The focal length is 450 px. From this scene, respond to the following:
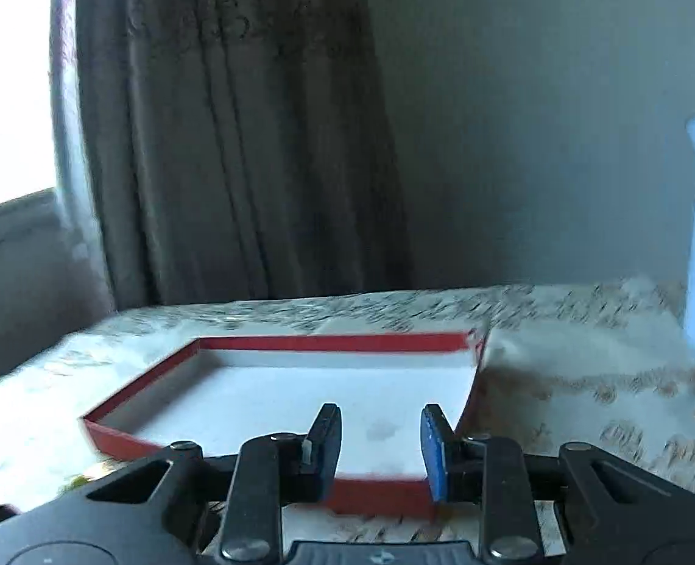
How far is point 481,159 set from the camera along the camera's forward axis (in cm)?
113.8

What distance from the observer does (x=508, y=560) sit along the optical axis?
0.050 m

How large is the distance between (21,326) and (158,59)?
0.655 m

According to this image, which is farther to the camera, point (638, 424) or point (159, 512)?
point (638, 424)

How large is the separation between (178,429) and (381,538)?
8.91 inches

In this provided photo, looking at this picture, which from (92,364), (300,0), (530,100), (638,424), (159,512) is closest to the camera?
(159,512)

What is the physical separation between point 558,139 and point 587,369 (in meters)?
0.825

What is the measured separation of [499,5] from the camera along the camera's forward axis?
3.188 ft

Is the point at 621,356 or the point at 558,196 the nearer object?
the point at 621,356

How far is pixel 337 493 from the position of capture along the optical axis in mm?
240

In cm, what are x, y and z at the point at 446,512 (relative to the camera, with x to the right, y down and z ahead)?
(5.5, 13.1, 23.3)

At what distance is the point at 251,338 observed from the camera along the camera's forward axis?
476 millimetres

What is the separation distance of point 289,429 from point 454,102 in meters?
1.045

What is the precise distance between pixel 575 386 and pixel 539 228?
84.5 cm

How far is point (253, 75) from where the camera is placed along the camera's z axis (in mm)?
976

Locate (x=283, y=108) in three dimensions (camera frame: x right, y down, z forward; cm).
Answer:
(-16.6, -44.1, 109.5)

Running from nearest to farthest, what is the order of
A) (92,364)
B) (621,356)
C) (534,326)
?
(621,356), (534,326), (92,364)

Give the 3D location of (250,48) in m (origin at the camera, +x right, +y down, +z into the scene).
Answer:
(-0.234, -0.549, 0.956)

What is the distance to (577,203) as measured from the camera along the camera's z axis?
3.280ft

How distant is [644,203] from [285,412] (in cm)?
94.6

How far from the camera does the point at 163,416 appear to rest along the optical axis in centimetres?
40.0

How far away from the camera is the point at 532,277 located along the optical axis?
1137mm

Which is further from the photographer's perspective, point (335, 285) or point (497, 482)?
point (335, 285)
